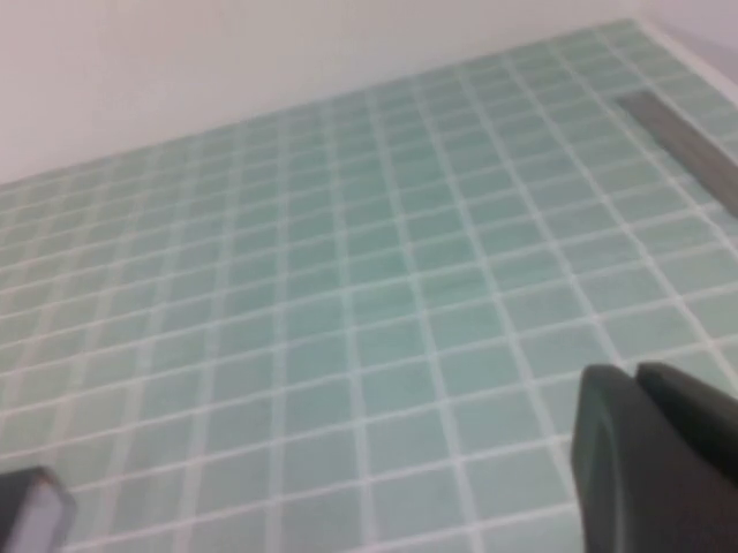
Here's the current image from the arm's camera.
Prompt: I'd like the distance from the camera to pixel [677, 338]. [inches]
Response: 15.0 inches

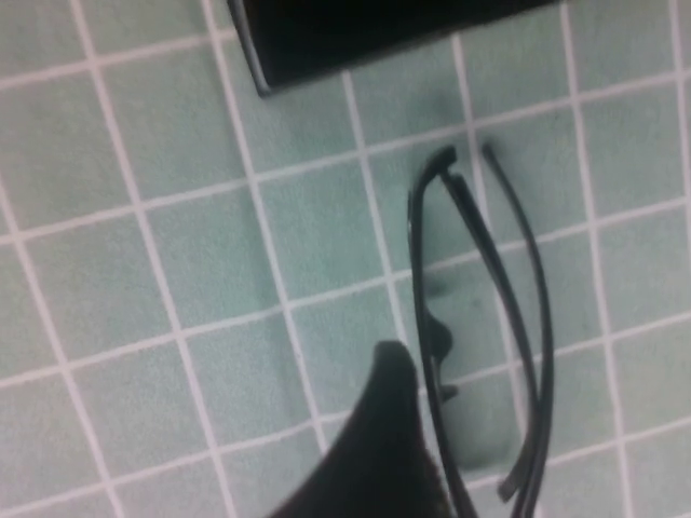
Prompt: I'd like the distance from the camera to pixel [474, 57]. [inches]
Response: 8.9 inches

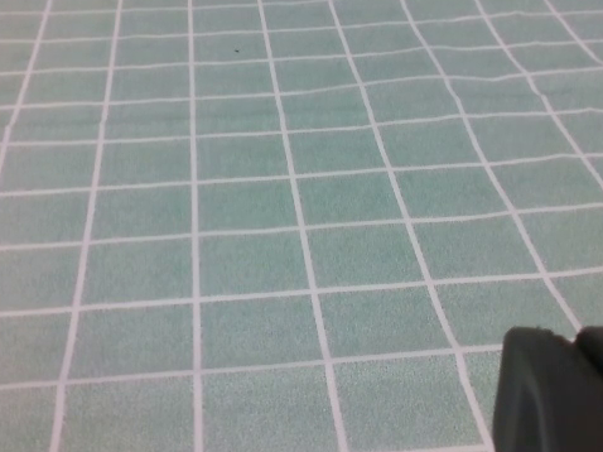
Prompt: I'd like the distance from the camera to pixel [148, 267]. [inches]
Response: 12.4 inches

